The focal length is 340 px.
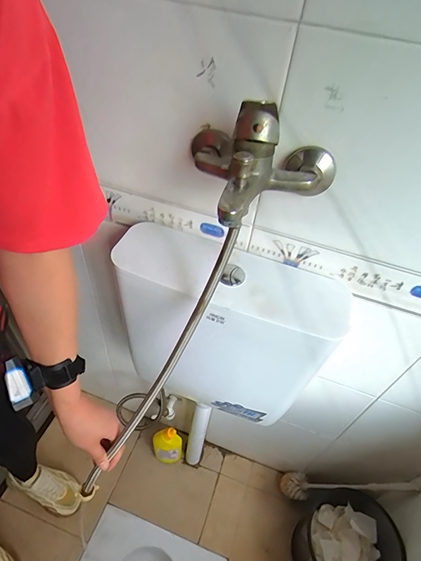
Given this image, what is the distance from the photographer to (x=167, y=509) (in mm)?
1012

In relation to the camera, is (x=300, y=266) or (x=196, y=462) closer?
(x=300, y=266)

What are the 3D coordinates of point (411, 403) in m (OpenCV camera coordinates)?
(0.389, 0.239, 0.663)

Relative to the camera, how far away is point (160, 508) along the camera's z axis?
1008 millimetres

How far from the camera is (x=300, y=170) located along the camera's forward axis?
40.4cm

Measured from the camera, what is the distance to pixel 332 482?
0.97 metres

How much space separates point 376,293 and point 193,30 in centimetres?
42.8

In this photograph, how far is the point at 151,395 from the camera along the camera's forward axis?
0.48 m

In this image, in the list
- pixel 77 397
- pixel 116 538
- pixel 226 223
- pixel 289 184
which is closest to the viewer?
pixel 226 223

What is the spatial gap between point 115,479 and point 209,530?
0.31 m

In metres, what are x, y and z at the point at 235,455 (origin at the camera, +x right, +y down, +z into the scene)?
(0.080, 0.573, 1.121)

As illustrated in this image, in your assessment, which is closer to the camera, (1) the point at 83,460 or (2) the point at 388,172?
(2) the point at 388,172

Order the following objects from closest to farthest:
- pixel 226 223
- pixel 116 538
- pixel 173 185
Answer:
pixel 226 223, pixel 173 185, pixel 116 538

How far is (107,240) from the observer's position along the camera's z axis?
0.64 meters

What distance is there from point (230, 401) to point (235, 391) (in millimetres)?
41

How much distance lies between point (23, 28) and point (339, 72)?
0.959 feet

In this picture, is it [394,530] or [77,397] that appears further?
[394,530]

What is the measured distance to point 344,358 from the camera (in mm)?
655

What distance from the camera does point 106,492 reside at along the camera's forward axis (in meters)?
1.01

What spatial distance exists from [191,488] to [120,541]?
0.759 feet

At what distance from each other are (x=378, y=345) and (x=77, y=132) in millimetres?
565

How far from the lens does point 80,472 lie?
3.480ft

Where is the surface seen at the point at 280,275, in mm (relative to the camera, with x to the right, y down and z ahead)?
(108, -8, 529)
